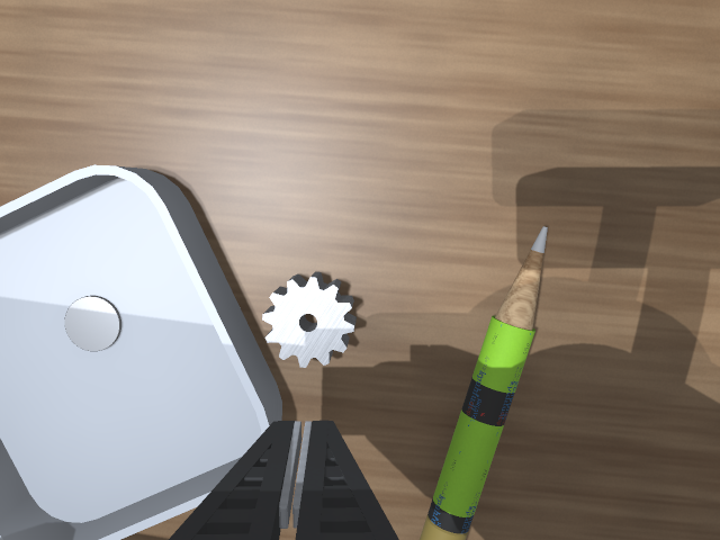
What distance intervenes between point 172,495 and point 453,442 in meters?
0.111

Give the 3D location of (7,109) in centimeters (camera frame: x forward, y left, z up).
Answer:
(25.1, 13.6, 6.2)

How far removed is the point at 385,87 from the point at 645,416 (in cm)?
16.3

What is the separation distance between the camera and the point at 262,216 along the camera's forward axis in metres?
0.252

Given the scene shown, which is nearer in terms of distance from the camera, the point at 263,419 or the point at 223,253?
the point at 263,419

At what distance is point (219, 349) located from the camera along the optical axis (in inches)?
10.08

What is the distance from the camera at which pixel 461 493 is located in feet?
0.803

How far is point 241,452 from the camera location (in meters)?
0.261

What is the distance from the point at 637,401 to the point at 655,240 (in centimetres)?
6.3

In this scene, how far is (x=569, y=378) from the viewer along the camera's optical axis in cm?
25.5

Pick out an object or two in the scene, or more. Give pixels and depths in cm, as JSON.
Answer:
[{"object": "gear", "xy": [304, 331], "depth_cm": 24.0}, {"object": "coin", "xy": [92, 323], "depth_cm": 25.5}, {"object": "marker", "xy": [486, 404], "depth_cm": 24.1}, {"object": "tray", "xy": [133, 395], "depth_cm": 26.0}]

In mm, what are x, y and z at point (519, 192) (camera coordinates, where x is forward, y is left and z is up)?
(247, -60, 29)

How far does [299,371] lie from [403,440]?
0.163ft

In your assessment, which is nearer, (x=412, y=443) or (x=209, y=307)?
(x=209, y=307)

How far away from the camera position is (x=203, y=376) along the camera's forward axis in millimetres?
258

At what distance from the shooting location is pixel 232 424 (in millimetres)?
260

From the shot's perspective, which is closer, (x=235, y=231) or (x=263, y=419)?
(x=263, y=419)

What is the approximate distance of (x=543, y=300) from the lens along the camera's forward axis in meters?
0.252
